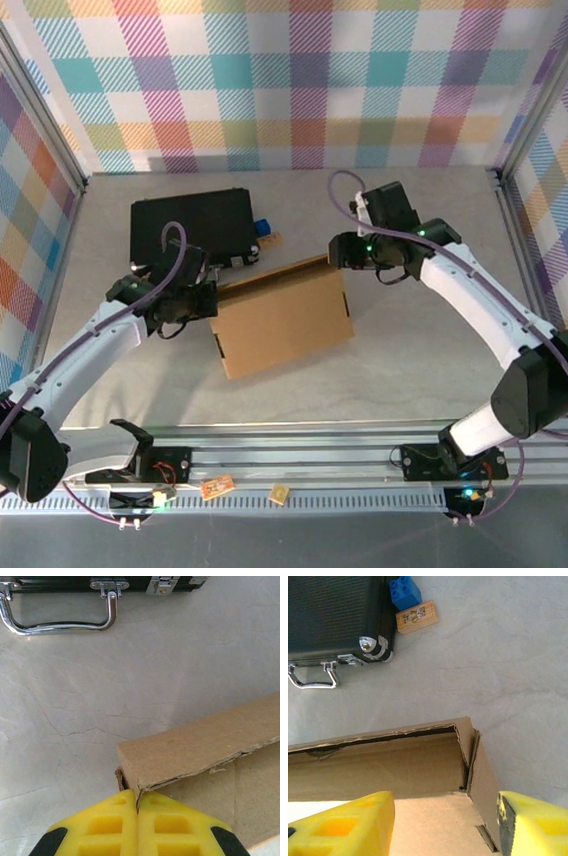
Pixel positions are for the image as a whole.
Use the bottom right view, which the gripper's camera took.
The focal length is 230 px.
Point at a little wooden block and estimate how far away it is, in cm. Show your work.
Position in the image: (416, 617)
Endpoints: (397, 624), (436, 610)
Span in pixels = √((436 - 397)² + (624 - 610)²) = 41 px
True span ≈ 6.1 cm
Distance = focal length × true span / span in pixels = 230 × 6.1 / 41 = 34.2 cm
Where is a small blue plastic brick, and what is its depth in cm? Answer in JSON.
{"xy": [404, 591], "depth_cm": 30.7}
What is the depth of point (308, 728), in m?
0.398
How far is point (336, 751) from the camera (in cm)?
22.0
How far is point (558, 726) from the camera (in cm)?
26.1
